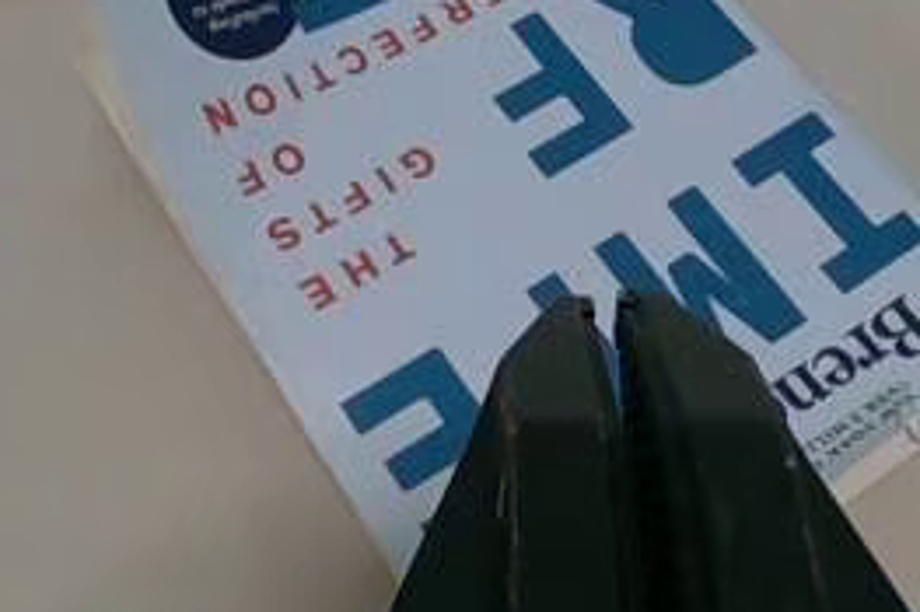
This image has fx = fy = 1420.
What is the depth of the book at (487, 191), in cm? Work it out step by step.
Real size ≈ 13.9 cm
Opposite edges: (256, 346), (751, 16)
Apparent size = sqrt((751 - 256)^2 + (346 - 16)^2) = 595 px
Depth = focal length * real size / apparent size = 1420 * 13.9 / 595 = 33.2 cm
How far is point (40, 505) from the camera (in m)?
0.324
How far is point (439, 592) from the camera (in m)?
0.076
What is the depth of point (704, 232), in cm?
30.9
